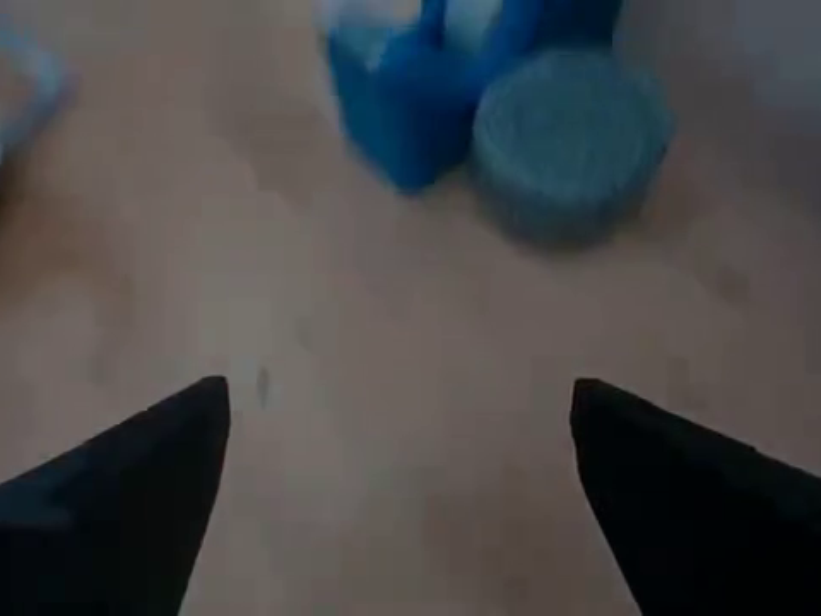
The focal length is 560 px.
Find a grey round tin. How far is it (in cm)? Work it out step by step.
Position in the image: (570, 139)
Endpoints: (518, 69), (621, 218)
Size in the image = sqrt((621 - 518)^2 + (218 - 69)^2) = 181 px
Actual size ≈ 6.4 cm
Distance = focal length * actual size / size in the image = 560 * 6.4 / 181 = 19.8 cm
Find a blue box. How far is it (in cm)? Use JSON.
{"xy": [411, 89], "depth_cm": 18.8}
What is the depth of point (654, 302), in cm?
19.3
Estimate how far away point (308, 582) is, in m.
0.177
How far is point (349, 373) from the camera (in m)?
0.203
